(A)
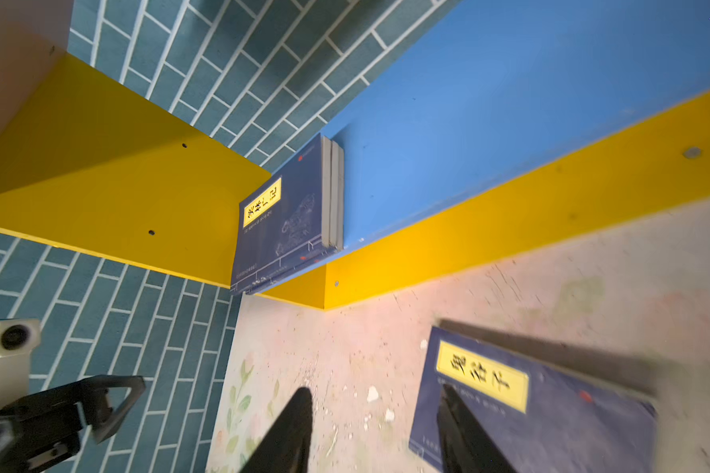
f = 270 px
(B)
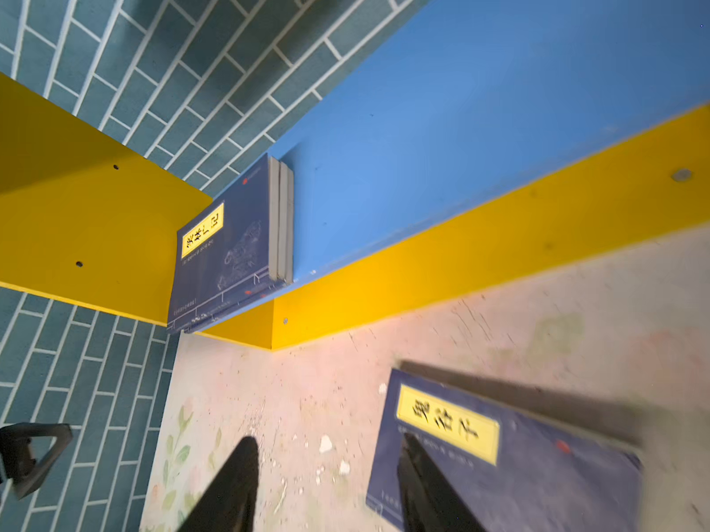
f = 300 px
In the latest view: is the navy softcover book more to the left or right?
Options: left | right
right
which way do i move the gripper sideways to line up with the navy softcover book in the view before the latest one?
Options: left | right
right
